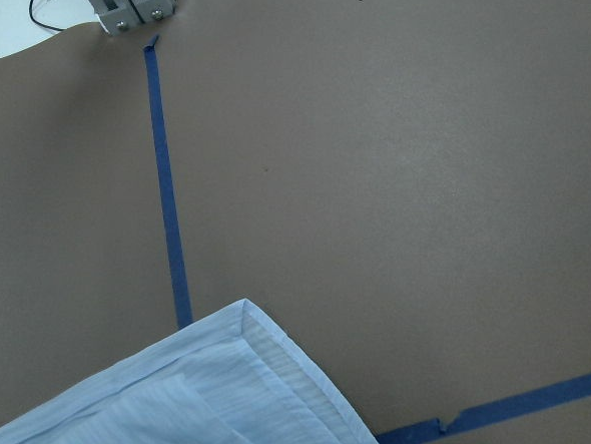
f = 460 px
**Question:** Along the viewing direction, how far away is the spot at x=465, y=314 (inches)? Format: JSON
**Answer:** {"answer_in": 10.3}

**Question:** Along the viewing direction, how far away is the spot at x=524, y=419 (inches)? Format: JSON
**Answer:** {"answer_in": 9.2}

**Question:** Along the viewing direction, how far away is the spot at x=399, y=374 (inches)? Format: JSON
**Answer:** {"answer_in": 10.0}

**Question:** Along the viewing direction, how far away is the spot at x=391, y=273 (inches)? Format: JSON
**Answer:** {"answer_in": 11.0}

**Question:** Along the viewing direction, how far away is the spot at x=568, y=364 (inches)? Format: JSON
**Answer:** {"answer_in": 9.4}

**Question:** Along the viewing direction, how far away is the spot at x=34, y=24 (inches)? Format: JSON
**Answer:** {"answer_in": 25.0}

